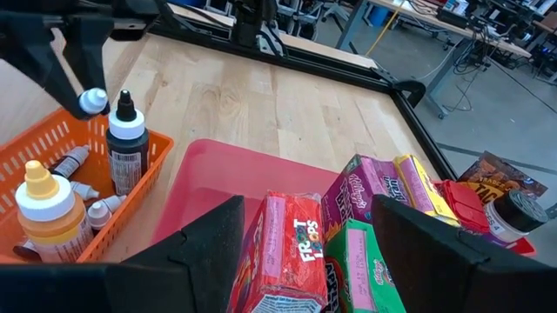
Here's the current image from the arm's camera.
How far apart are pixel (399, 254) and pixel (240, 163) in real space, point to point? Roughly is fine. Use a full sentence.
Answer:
The 3D distance between pixel (399, 254) and pixel (240, 163) comes to 24 cm.
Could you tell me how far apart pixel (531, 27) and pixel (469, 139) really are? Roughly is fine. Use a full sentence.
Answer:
The segment joining pixel (531, 27) and pixel (469, 139) has a length of 100 cm.
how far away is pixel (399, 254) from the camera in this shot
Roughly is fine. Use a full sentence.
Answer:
Looking through the camera, pixel (399, 254) is about 9 cm away.
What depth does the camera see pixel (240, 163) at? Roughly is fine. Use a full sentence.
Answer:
The distance between the lens and pixel (240, 163) is 31 cm.
